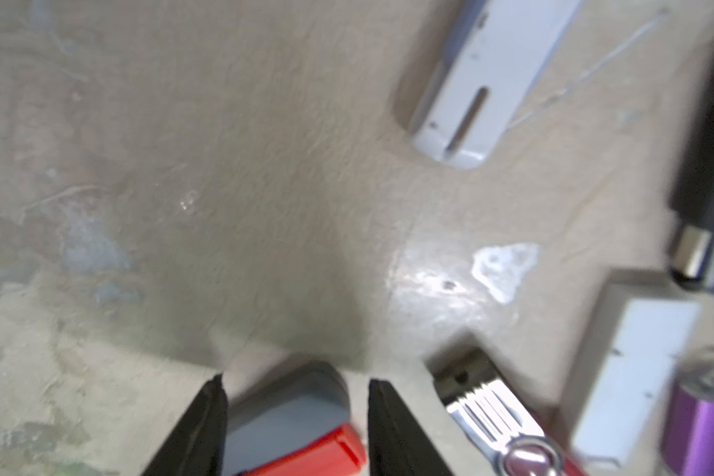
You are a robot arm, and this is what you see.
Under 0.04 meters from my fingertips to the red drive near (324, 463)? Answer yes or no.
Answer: Yes.
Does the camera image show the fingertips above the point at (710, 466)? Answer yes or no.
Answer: Yes.
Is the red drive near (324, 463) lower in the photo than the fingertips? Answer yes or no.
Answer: Yes.
